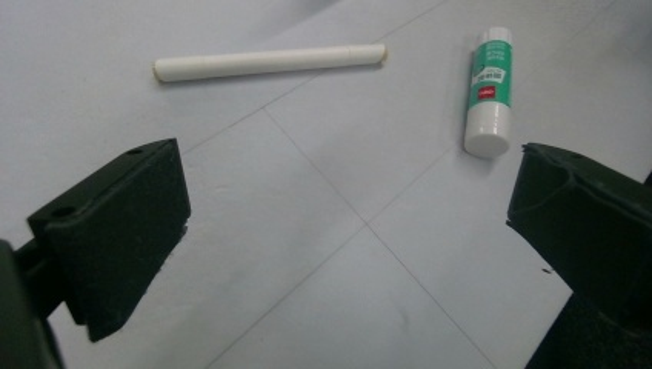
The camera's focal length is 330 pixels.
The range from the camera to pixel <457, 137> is 22.0 cm.
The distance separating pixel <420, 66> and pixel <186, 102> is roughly 15.9 cm.
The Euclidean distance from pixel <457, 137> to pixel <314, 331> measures 15.0 cm.
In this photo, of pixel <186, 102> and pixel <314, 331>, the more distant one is pixel <186, 102>.
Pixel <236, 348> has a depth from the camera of 14.8 cm.
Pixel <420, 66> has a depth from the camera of 23.8 cm.
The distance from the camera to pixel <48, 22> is 19.4 cm.
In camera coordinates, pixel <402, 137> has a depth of 21.1 cm.
